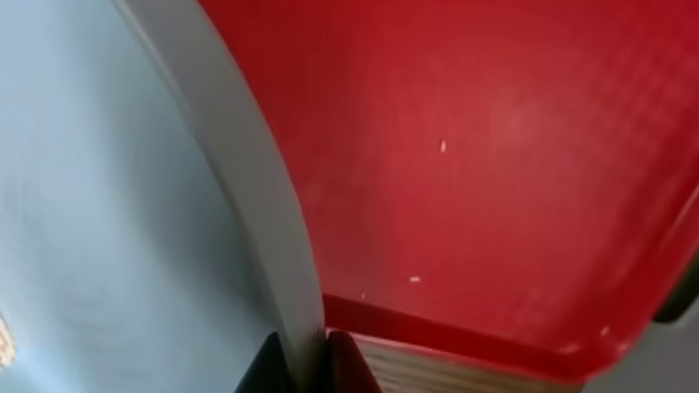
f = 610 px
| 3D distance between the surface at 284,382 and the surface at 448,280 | 291 millimetres |
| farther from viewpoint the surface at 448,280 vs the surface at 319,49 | the surface at 448,280 |
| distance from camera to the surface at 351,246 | 313 millimetres |
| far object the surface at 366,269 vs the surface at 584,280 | the surface at 584,280 |
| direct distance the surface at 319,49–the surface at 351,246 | 105 millimetres |
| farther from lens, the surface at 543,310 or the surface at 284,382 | the surface at 543,310 |
